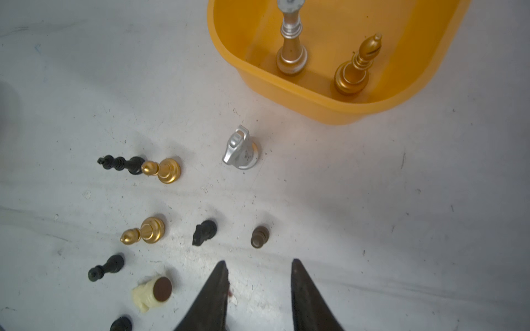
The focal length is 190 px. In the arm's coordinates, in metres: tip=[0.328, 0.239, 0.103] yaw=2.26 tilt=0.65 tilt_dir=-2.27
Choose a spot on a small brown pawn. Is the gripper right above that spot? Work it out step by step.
Small brown pawn: pixel (259, 236)
Where the gripper would land: (270, 239)
Offset right in the image ≈ -0.008 m
Offset up in the image ≈ 0.006 m
Image right, in the arm's axes = (cos(yaw), sin(yaw)) = (cos(2.26), sin(2.26)) = (-0.636, 0.772)
Image up, in the arm's axes = (-sin(yaw), cos(yaw)) = (-0.772, -0.636)
Move = offset right · image right + offset up · image up = -0.008 · (-0.636, 0.772) + 0.006 · (-0.772, -0.636) = (0.000, -0.010) m
Target = tip + move = (0.328, 0.239) + (0.000, -0.010) = (0.328, 0.229) m
Distance to move = √(0.000² + (-0.010)²) = 0.010 m
Lined up (within 0.02 m)? 0.010 < 0.02, so yes
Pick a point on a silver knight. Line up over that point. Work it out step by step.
Silver knight: pixel (241, 148)
Where the gripper would land: (270, 239)
Offset right in the image ≈ -0.020 m
Offset up in the image ≈ 0.072 m
Image right, in the arm's axes = (cos(yaw), sin(yaw)) = (cos(2.26), sin(2.26)) = (-0.636, 0.772)
Image up, in the arm's axes = (-sin(yaw), cos(yaw)) = (-0.772, -0.636)
Move = offset right · image right + offset up · image up = -0.020 · (-0.636, 0.772) + 0.072 · (-0.772, -0.636) = (-0.043, -0.061) m
Target = tip + move = (0.328, 0.239) + (-0.043, -0.061) = (0.285, 0.178) m
Distance to move = √((-0.043)² + (-0.061)²) = 0.075 m
Lined up before the move (within 0.02 m)? 0.075 ≥ 0.02, so no
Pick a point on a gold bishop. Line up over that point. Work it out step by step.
Gold bishop: pixel (355, 68)
Where the gripper would land: (270, 239)
Offset right in the image ≈ 0.074 m
Offset up in the image ≈ 0.136 m
Image right, in the arm's axes = (cos(yaw), sin(yaw)) = (cos(2.26), sin(2.26)) = (-0.636, 0.772)
Image up, in the arm's axes = (-sin(yaw), cos(yaw)) = (-0.772, -0.636)
Move = offset right · image right + offset up · image up = 0.074 · (-0.636, 0.772) + 0.136 · (-0.772, -0.636) = (-0.152, -0.029) m
Target = tip + move = (0.328, 0.239) + (-0.152, -0.029) = (0.176, 0.210) m
Distance to move = √((-0.152)² + (-0.029)²) = 0.155 m
Lined up before the move (within 0.02 m)? 0.155 ≥ 0.02, so no
